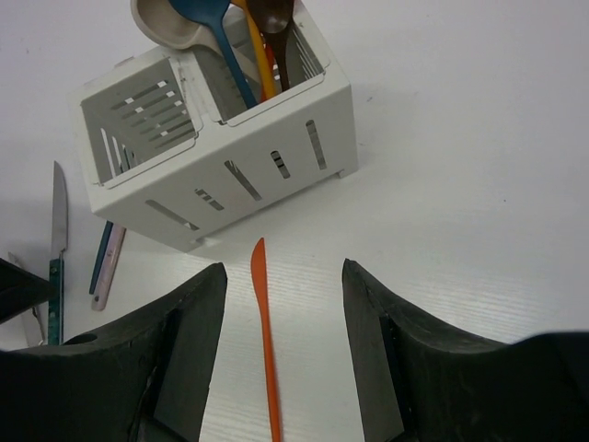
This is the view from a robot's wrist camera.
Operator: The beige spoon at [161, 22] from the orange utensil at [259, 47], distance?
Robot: 6.6 cm
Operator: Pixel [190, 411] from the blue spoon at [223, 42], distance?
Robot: 23.2 cm
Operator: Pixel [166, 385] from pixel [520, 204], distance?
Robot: 32.3 cm
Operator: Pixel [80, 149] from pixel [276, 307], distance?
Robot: 19.8 cm
